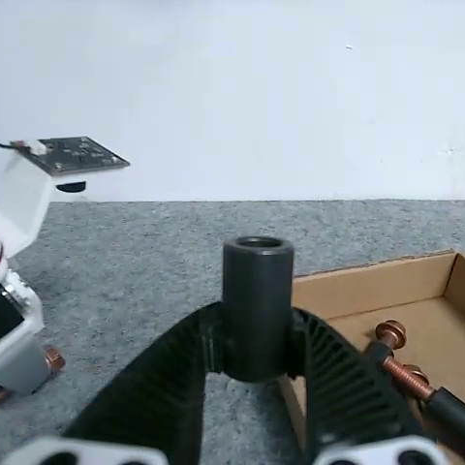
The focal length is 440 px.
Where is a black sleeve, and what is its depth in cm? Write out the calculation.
Location: (259, 285)
Edges: (222, 307), (290, 310)
Apparent size = sqrt((290 - 222)**2 + (310 - 307)**2) = 68 px
Real size ~ 1.8 cm
Depth = focal length * real size / apparent size = 440 * 1.8 / 68 = 11.6 cm
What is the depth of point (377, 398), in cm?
8.9
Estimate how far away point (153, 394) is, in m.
0.088
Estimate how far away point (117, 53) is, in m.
0.396
